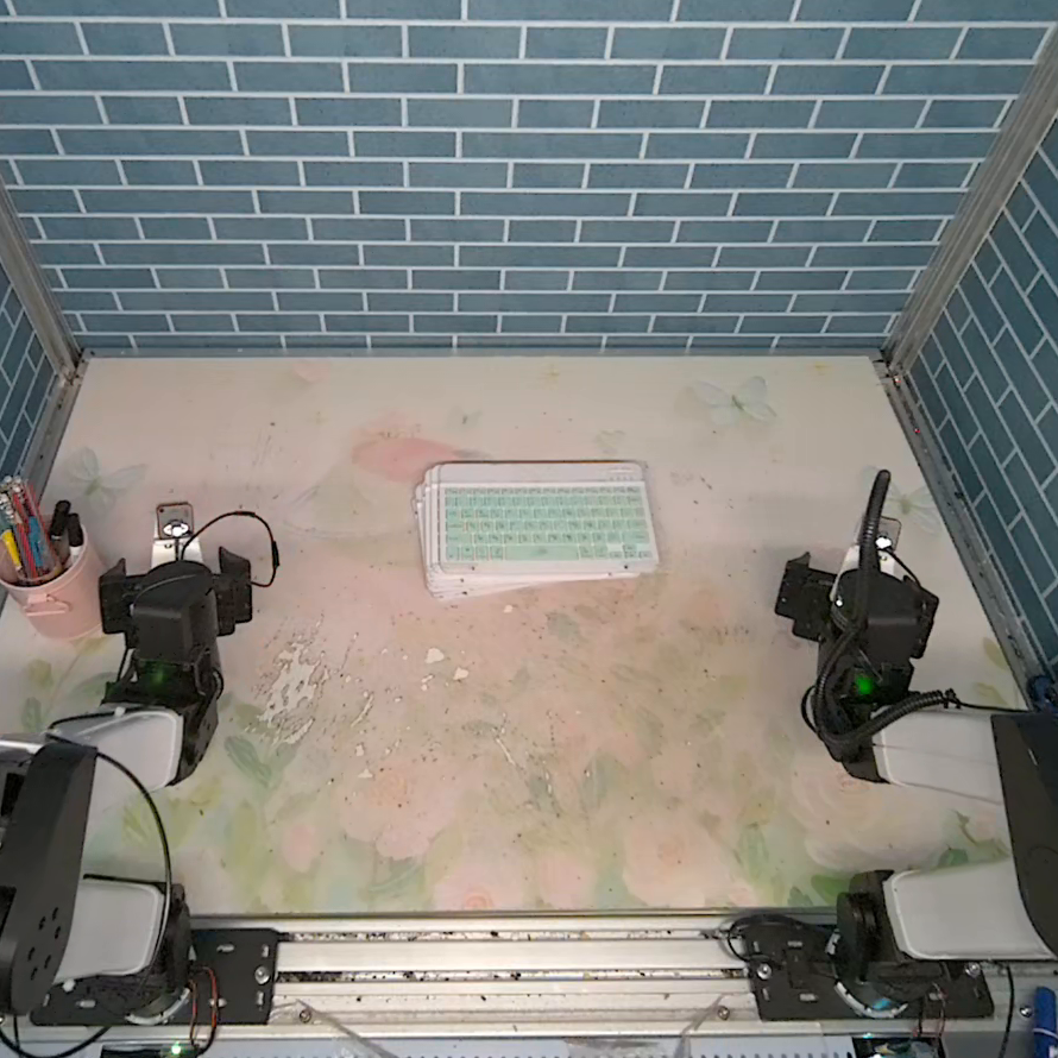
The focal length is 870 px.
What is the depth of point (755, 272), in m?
1.175
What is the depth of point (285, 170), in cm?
104.6
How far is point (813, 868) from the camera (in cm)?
81.6
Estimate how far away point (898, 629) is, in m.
0.700
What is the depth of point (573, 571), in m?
0.987
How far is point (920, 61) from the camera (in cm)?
94.9
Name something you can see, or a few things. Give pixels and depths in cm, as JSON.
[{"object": "white key keyboard", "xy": [444, 586], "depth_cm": 98.6}]
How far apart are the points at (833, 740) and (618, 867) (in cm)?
24.7
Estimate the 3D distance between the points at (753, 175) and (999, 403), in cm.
41.1
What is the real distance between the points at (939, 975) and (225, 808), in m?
0.628
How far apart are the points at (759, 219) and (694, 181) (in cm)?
10.8
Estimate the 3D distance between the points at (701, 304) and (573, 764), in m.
0.655
